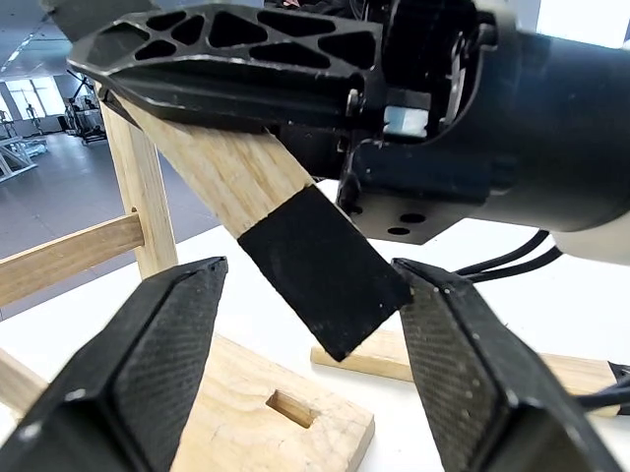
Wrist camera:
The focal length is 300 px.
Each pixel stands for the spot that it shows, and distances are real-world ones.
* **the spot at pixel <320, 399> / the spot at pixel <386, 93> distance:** 8 inches.
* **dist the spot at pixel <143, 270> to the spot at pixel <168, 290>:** 8 inches.
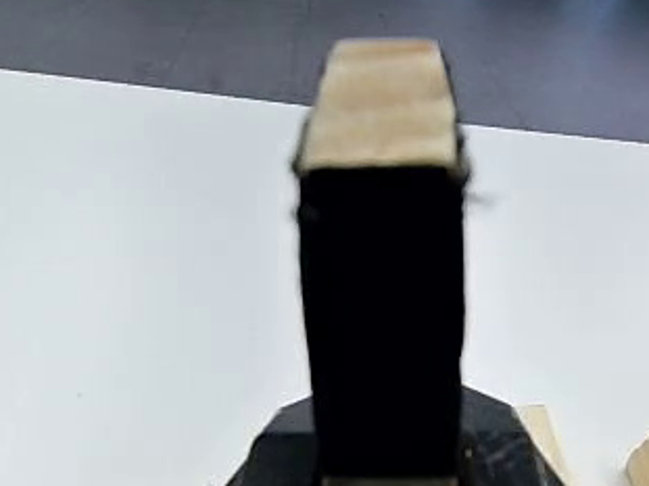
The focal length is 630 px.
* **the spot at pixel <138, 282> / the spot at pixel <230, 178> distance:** 5 inches.
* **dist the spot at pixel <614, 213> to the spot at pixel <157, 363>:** 12 inches.
